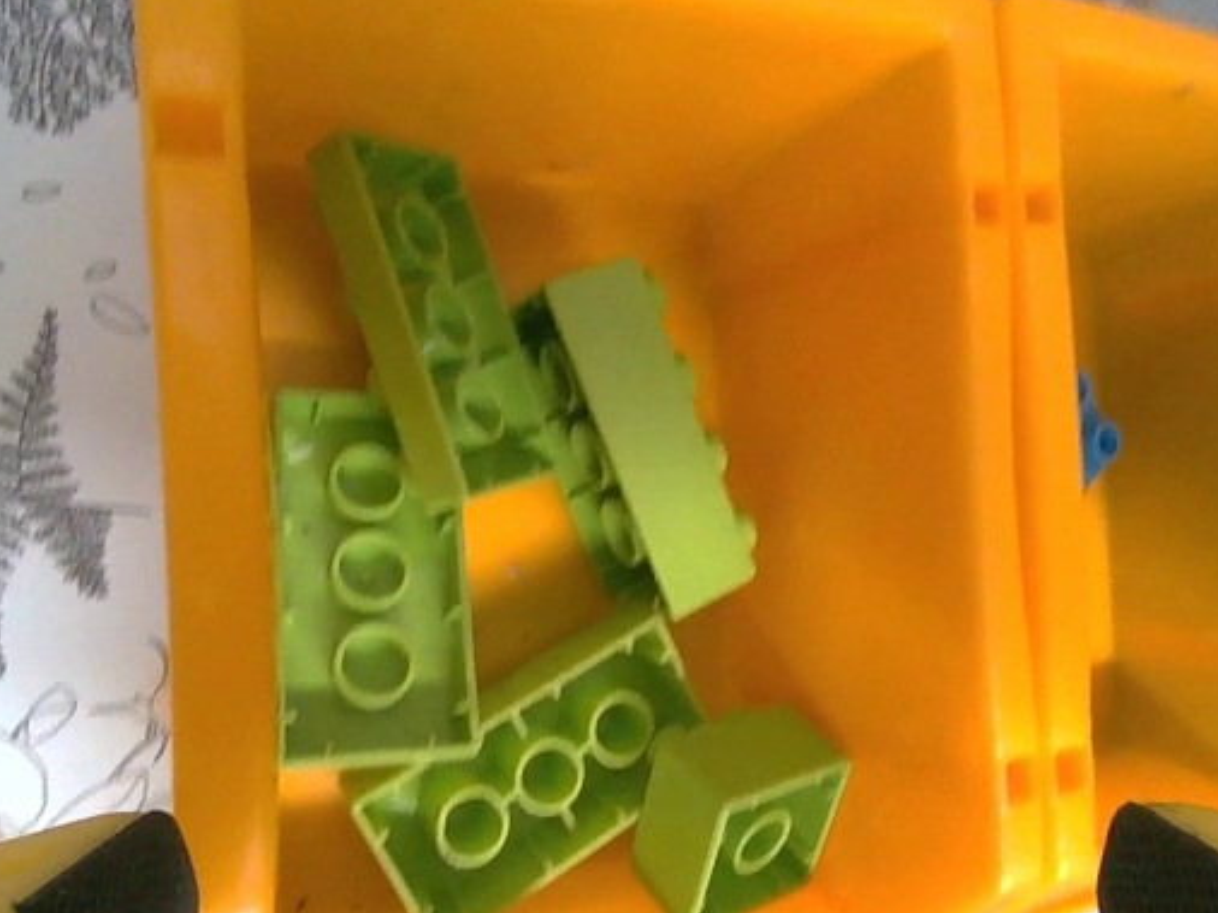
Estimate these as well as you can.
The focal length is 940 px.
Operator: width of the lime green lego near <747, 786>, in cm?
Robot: 4.3 cm
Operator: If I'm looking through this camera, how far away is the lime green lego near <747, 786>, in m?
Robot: 0.161 m
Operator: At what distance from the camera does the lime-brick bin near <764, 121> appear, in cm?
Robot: 16.7 cm
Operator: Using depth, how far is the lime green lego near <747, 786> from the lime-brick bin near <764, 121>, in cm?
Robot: 11.7 cm
